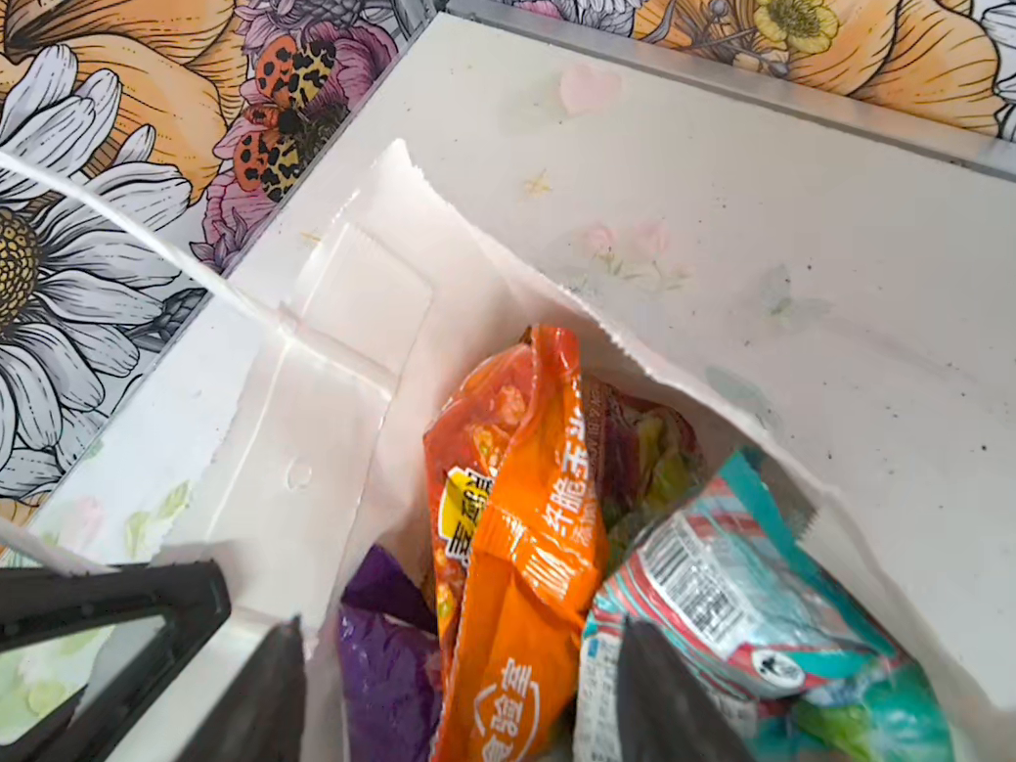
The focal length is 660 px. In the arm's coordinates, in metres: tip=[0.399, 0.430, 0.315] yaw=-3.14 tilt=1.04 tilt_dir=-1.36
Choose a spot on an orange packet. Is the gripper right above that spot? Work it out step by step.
Orange packet: at (512, 622)
Spot straight below the gripper: (579, 682)
Gap right in the image ≈ -0.014 m
Gap up in the image ≈ 0.013 m
Image right, in the arm's axes = (cos(yaw), sin(yaw)) = (cos(-3.14), sin(-3.14)) = (-1.000, -0.002)
Image up, in the arm's axes = (-sin(yaw), cos(yaw)) = (0.002, -1.000)
Move = gap right * image right + gap up * image up = -0.014 * (-1.000, -0.002) + 0.013 * (0.002, -1.000) = (0.014, -0.013) m
Target = tip + move = (0.399, 0.430) + (0.014, -0.013) = (0.413, 0.417) m
Distance to move = sqrt(0.014^2 + (-0.013)^2) = 0.019 m
Lined up (within 0.02 m)? 0.019 < 0.02, so yes
